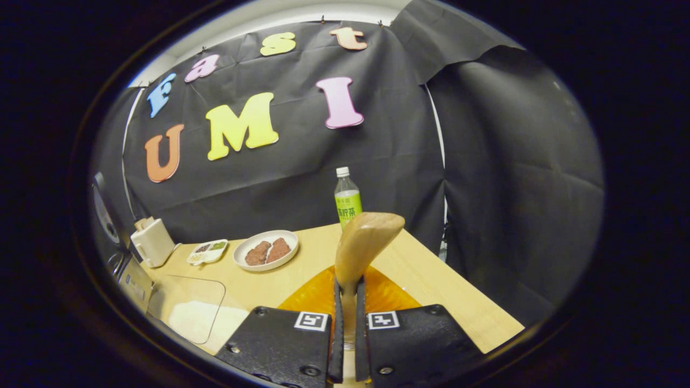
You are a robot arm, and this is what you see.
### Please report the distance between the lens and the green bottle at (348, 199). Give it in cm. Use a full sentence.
The range from the camera to the green bottle at (348, 199) is 39.8 centimetres.

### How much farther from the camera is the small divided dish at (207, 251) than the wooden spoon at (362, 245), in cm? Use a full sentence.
From the camera, the small divided dish at (207, 251) is more distant than the wooden spoon at (362, 245) by 33.9 centimetres.

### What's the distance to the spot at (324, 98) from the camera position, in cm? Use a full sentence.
From where the picture was taken, the spot at (324, 98) is about 63.5 centimetres away.

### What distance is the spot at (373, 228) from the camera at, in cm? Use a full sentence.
The spot at (373, 228) has a depth from the camera of 8.6 centimetres.

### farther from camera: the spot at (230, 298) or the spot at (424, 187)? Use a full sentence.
In this photo, of the spot at (230, 298) and the spot at (424, 187), the more distant one is the spot at (424, 187).

